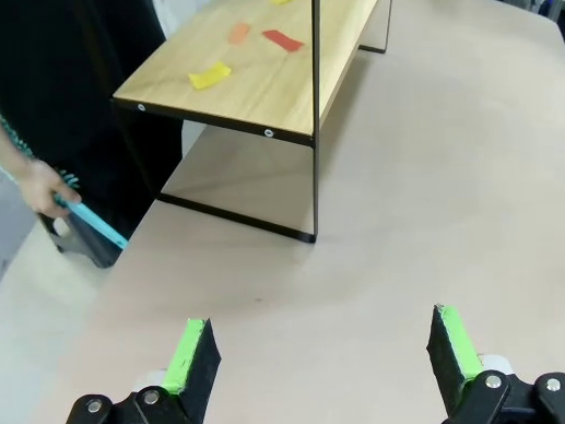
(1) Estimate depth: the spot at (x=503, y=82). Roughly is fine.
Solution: 59 centimetres
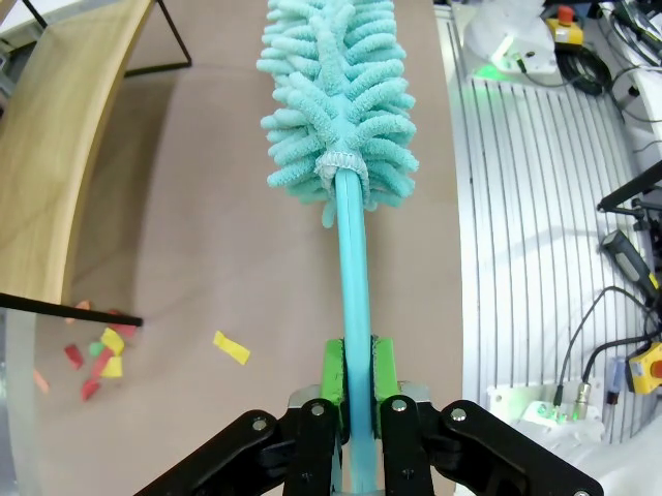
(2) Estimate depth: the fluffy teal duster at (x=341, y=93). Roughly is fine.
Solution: 15 centimetres
